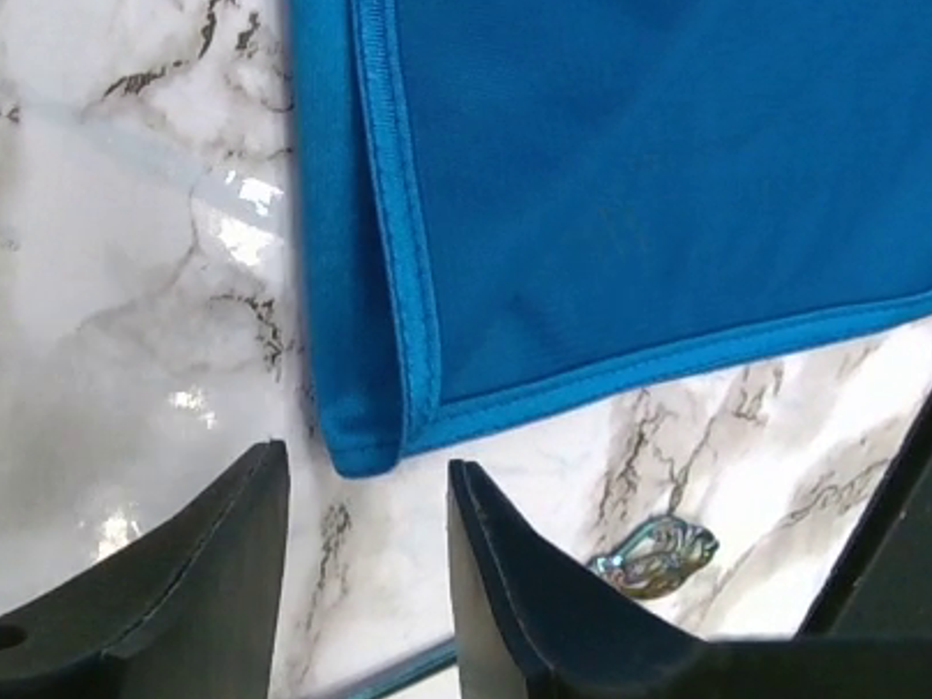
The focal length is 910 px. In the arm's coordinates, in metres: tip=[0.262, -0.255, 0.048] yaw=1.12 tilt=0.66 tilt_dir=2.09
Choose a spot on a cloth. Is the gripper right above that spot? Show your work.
Cloth: at (688, 88)
Going straight down, the gripper lands at: (290, 399)
Gap right in the image ≈ 0.089 m
Gap up in the image ≈ 0.059 m
Image right, in the arm's axes = (cos(yaw), sin(yaw)) = (cos(1.12), sin(1.12)) = (0.436, 0.900)
Image up, in the arm's axes = (-sin(yaw), cos(yaw)) = (-0.900, 0.436)
Move = gap right × image right + gap up × image up = 0.089 × (0.436, 0.900) + 0.059 × (-0.900, 0.436) = (-0.014, 0.106) m
New position = tip + move = (0.262, -0.255) + (-0.014, 0.106) = (0.248, -0.149) m
Length of the move = √((-0.014)² + 0.106²) = 0.107 m
Lined up (within 0.02 m)? 0.107 ≥ 0.02, so no
